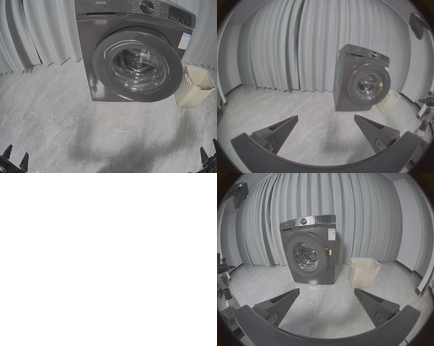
the spot at (x=364, y=74) z-depth: 53.1 cm.
the spot at (x=340, y=128) depth estimate: 57.3 cm.
Euclidean the spot at (x=299, y=48)–the spot at (x=303, y=63): 27.4 cm.
the spot at (x=374, y=90) depth: 63.4 cm.
the spot at (x=303, y=63) vs the spot at (x=299, y=48) nearer camera: The spot at (x=299, y=48).
